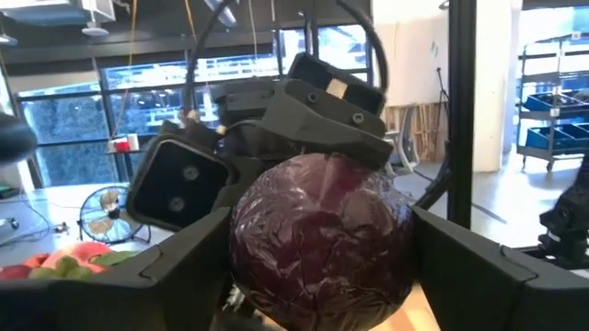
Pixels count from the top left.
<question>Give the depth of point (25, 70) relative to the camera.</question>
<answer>435.4 centimeters</answer>
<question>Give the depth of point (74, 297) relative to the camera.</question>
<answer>3.8 centimeters</answer>
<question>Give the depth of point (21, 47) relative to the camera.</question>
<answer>430.4 centimeters</answer>
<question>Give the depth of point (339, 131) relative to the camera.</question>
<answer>11.4 centimeters</answer>
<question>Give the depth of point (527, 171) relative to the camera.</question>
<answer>401.0 centimeters</answer>
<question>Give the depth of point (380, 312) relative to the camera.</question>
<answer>8.8 centimeters</answer>
